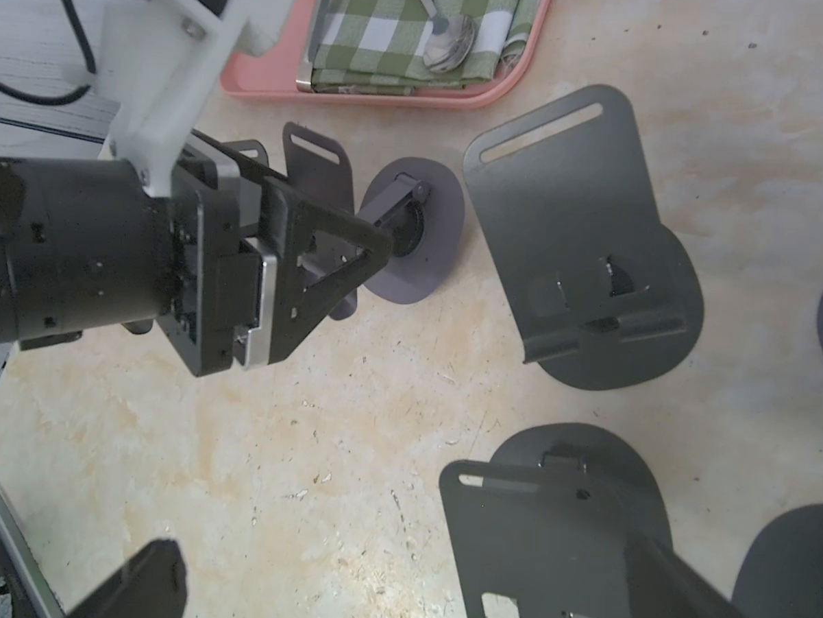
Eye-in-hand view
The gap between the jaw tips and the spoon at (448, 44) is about 11in.
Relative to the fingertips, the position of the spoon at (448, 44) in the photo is higher.
